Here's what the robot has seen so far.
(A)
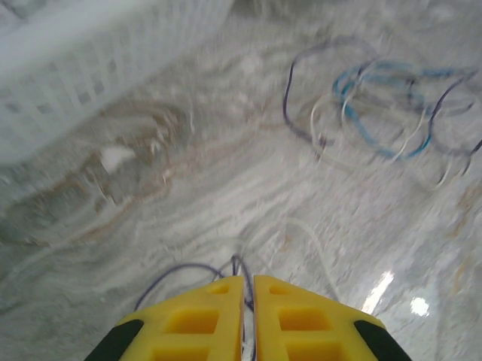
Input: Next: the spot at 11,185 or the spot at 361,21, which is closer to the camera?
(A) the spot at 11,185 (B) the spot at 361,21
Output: A
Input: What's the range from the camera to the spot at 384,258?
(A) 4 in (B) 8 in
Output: B
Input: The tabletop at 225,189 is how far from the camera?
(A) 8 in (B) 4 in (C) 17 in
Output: A
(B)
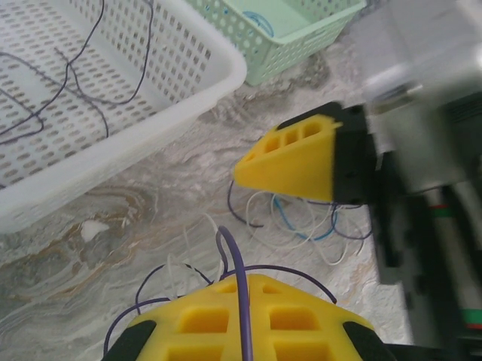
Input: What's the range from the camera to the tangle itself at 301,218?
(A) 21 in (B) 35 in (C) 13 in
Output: C
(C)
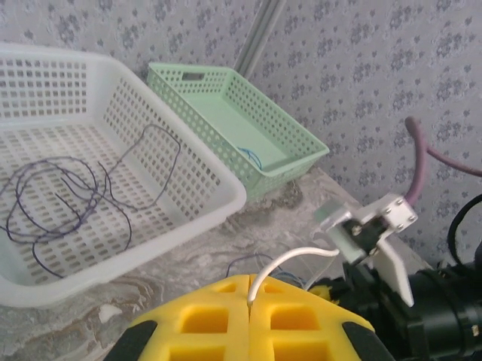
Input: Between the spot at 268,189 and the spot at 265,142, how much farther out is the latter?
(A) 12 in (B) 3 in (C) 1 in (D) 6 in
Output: D
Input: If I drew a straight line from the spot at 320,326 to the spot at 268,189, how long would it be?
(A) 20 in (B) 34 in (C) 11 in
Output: A
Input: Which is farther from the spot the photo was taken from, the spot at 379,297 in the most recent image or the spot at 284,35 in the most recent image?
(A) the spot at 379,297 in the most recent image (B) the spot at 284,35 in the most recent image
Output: B
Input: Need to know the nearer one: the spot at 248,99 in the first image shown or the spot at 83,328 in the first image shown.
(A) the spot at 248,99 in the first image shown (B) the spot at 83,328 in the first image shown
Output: B
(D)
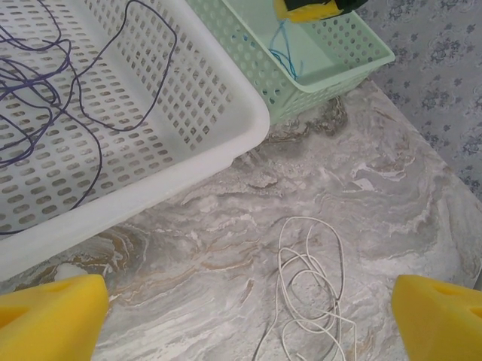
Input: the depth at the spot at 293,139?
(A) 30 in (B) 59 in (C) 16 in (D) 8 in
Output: C
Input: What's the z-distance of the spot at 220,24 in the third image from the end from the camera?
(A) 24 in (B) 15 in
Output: B
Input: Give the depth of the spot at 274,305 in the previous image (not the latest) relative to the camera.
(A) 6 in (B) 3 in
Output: B
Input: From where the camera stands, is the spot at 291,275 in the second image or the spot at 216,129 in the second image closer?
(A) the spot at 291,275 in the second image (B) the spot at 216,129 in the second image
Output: A
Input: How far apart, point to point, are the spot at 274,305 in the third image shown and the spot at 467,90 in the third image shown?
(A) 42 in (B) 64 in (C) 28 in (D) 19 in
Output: C
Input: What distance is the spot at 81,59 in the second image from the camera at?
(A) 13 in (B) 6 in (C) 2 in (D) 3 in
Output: A
